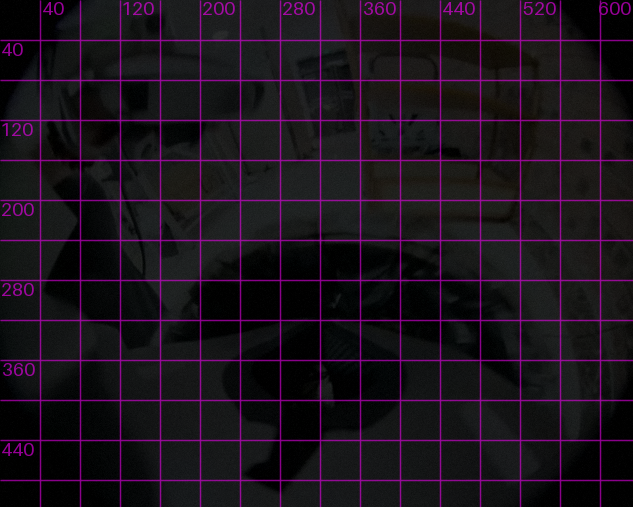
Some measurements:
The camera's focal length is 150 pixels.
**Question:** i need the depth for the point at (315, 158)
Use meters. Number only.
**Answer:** 1.71

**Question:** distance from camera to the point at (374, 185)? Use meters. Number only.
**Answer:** 0.46

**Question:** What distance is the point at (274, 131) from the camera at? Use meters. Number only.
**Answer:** 1.53

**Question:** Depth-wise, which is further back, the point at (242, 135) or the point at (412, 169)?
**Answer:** point at (242, 135)

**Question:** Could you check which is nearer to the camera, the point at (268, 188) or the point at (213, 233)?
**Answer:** point at (213, 233)

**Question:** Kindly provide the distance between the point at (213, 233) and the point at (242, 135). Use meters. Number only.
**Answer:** 1.66

